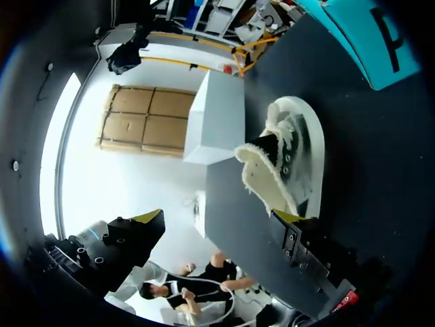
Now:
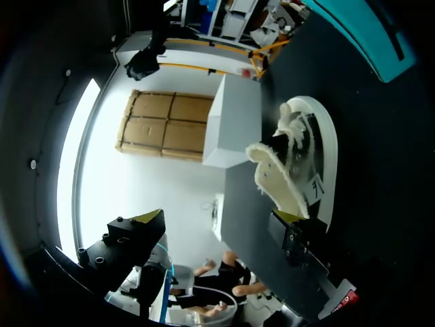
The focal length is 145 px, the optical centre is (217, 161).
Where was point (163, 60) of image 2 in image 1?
[145, 54]
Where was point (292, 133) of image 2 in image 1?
[281, 134]
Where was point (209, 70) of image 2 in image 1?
[191, 65]
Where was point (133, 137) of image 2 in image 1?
[113, 133]
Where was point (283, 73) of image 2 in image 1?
[270, 71]
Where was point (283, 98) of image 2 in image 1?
[269, 97]
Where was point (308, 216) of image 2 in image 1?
[298, 215]
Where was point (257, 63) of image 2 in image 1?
[239, 59]
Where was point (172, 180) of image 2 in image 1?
[152, 177]
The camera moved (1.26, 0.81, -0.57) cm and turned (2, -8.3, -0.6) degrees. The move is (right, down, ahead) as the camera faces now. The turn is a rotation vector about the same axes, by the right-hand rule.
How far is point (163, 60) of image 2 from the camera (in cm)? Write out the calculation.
Match in image 1: (145, 54)
Lens distortion: too large to triangulate
Depth by eye: about 170.7 cm
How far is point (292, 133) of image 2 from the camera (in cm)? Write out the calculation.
Match in image 1: (281, 134)
Lens distortion: too large to triangulate
Depth by eye: about 17.4 cm
